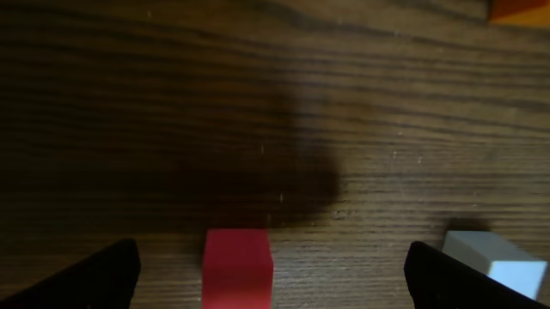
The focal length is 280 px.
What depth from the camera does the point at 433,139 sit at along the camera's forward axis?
12.9 cm

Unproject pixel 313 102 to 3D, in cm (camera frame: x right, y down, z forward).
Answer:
(1.9, -2.3, 11.9)

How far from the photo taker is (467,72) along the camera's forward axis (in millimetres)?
124

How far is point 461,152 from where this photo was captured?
0.132 m

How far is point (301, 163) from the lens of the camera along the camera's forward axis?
0.124 meters

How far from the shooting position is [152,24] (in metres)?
0.106

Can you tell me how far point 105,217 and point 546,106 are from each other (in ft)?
0.684

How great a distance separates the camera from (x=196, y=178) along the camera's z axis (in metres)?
0.120

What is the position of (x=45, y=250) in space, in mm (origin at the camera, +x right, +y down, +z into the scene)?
(-95, 41, 118)

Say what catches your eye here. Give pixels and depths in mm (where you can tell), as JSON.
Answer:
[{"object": "orange cube", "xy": [520, 10]}, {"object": "pink-red cube", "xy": [238, 266], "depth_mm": 100}, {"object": "white cube", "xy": [498, 263], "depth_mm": 116}]

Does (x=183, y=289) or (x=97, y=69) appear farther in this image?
(x=183, y=289)

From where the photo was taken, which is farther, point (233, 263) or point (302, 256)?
point (302, 256)

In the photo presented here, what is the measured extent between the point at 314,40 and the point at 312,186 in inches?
2.47

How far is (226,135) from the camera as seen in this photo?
0.386 ft

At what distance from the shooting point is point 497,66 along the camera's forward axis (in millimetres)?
125

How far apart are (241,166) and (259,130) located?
18mm

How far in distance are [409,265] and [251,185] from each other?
67 mm

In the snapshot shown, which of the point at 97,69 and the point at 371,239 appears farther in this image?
the point at 371,239
